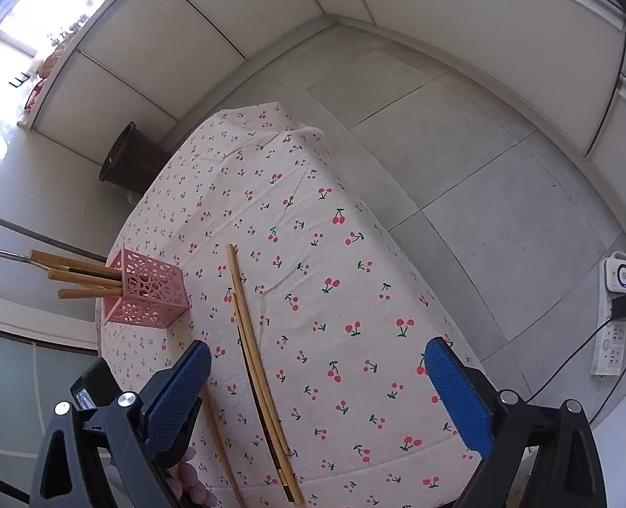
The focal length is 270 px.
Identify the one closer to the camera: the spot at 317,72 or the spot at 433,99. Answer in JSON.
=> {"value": "spot at 433,99"}
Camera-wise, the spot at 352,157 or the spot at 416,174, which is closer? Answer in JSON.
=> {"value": "spot at 416,174"}
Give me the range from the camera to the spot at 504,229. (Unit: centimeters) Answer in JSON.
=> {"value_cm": 39.7}
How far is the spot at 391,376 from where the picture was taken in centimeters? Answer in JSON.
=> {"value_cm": 18.9}
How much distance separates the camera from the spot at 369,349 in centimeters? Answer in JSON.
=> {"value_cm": 20.5}
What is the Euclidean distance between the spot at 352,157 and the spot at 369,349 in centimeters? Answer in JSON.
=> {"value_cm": 50.0}
